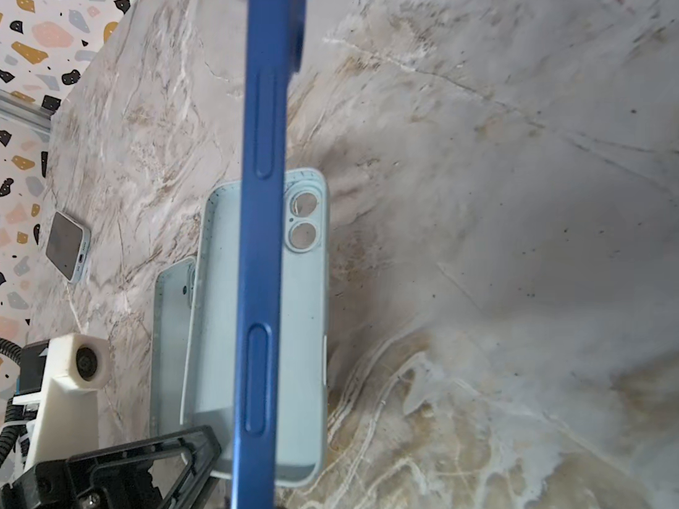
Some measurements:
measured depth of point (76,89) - 66.3 cm
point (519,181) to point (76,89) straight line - 73.5 cm
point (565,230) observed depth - 19.8 cm
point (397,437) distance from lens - 21.6 cm
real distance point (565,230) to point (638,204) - 2.3 cm
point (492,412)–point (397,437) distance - 4.7 cm
